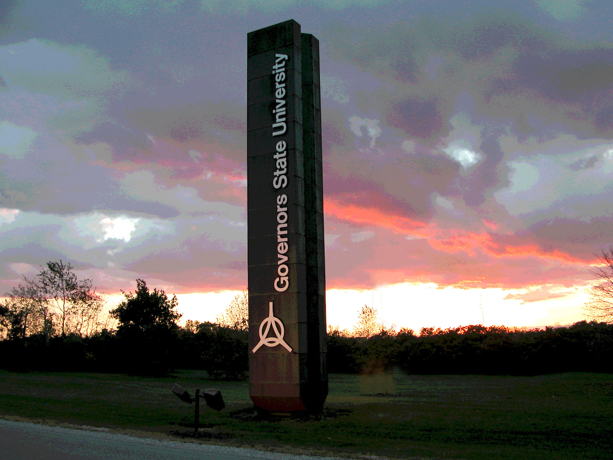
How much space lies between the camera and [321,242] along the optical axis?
19.1 metres

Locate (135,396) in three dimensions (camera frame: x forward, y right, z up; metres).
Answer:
(26.34, -8.82, -8.58)

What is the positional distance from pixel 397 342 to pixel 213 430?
35654 millimetres

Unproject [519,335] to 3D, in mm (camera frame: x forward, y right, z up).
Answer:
(42781, 17835, -8842)

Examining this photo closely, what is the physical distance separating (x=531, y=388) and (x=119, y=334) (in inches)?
1382

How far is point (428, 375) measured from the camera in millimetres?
44500

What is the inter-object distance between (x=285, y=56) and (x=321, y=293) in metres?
9.04

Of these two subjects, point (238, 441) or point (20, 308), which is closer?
point (238, 441)

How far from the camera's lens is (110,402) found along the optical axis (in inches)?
909

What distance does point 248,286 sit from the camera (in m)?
18.9

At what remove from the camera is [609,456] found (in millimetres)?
11297

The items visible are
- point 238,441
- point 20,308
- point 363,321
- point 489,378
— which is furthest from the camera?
point 363,321

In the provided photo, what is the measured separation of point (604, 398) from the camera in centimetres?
2233

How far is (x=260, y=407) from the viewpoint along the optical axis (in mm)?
18047

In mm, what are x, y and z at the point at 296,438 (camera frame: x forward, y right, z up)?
(13742, -282, -5619)

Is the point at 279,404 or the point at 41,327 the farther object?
the point at 41,327

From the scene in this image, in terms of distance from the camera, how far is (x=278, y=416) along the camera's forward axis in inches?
694

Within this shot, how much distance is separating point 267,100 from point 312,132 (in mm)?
2094

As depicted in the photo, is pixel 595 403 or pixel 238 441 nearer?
pixel 238 441

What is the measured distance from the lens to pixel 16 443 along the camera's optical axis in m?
12.0

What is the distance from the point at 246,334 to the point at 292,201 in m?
25.4

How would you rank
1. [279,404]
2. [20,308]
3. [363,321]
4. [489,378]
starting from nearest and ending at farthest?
[279,404] → [489,378] → [20,308] → [363,321]

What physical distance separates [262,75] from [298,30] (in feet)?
7.25
